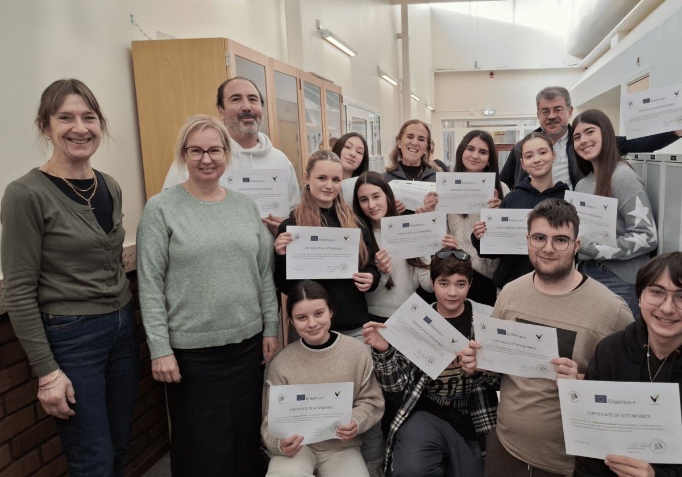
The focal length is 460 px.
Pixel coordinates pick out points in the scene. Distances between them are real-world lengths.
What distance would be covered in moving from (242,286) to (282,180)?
746 mm

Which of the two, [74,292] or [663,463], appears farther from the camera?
[74,292]

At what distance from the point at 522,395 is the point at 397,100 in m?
9.59

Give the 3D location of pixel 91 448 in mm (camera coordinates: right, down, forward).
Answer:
(-916, 770, 1698)

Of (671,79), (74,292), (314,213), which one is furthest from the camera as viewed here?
(671,79)

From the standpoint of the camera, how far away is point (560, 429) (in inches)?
67.6

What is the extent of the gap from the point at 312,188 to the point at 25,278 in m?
1.28

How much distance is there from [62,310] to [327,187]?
1.26 m

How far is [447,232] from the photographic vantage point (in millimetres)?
2699

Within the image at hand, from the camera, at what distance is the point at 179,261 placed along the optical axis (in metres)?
1.85

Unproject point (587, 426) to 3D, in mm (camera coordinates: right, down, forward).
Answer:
(778, 593, 1461)

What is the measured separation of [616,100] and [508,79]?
198 inches

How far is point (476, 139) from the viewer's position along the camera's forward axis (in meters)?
2.76

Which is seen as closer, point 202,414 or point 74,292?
point 74,292

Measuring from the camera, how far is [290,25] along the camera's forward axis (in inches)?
188

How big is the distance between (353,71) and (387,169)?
426 centimetres

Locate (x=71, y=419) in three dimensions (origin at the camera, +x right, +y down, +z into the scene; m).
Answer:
(-0.97, 0.65, 1.66)

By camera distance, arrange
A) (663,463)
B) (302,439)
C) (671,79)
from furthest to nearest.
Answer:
(671,79)
(302,439)
(663,463)

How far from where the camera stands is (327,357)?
2156 mm

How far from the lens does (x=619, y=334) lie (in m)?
1.55

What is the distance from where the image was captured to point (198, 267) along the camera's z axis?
6.07 feet

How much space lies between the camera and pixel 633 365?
1.49 m

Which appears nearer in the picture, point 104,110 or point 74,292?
point 74,292
